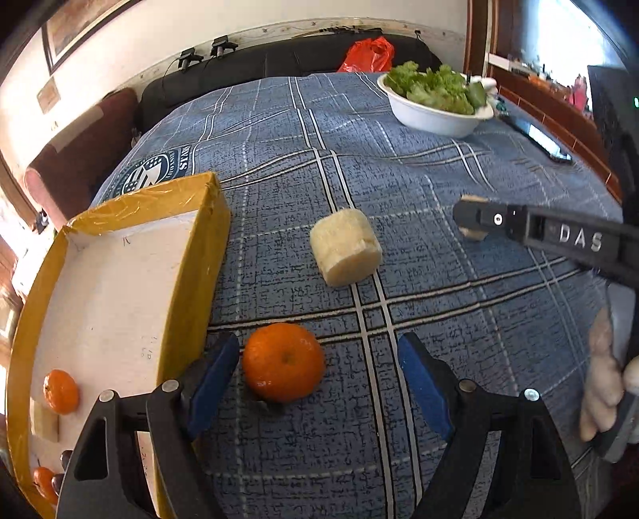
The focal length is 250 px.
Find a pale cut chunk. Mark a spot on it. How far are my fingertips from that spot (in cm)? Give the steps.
Where the fingertips would meet: at (318, 332), depth ≈ 13.1 cm
Pale cut chunk: at (347, 249), depth ≈ 12.3 cm
Ahead = object depth - fingertip depth = 12.3 - 13.1 = -0.8 cm
Right of the fingertips ≈ 1.5 cm
Down from the fingertips ≈ -4.4 cm
Straight-line distance = √(ahead² + right² + down²) = √((-0.8)² + 1.5² + (-4.4)²) = 4.7 cm
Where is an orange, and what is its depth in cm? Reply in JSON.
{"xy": [282, 361], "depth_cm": 9.4}
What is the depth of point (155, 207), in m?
0.177
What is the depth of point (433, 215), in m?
0.171
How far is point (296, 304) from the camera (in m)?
0.141
